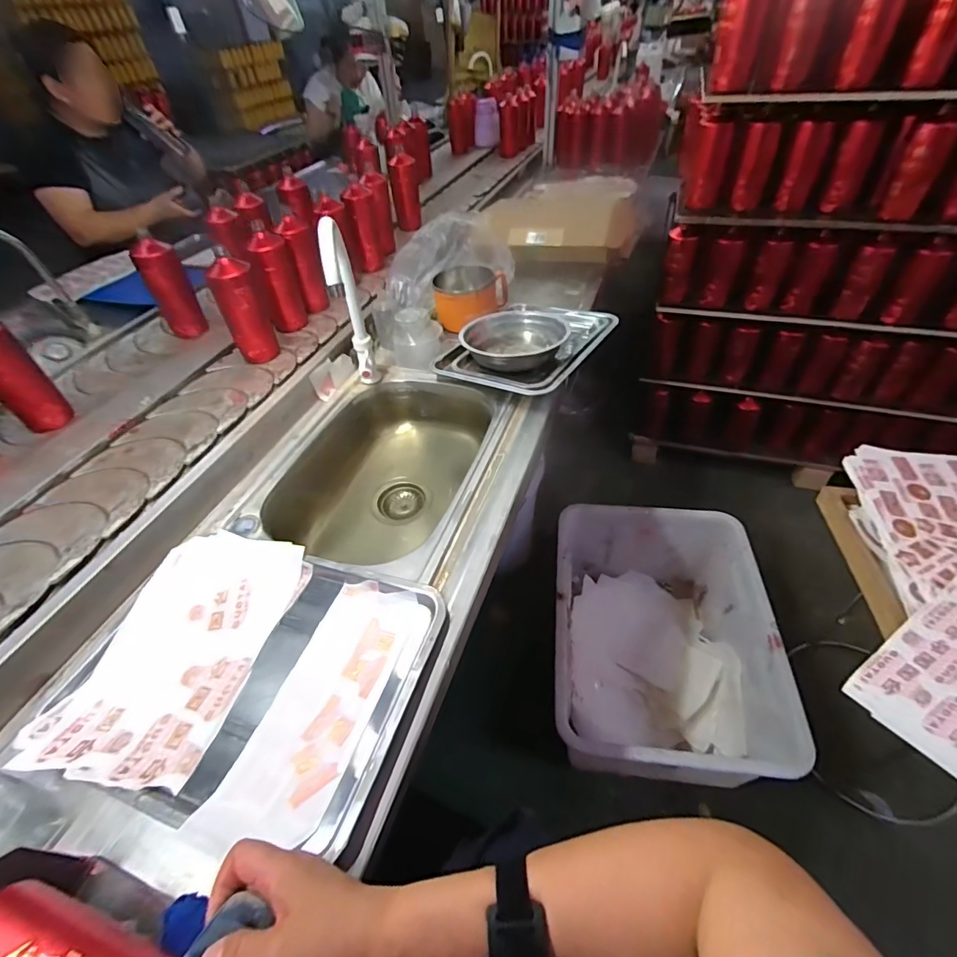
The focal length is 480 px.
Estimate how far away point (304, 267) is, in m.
1.010
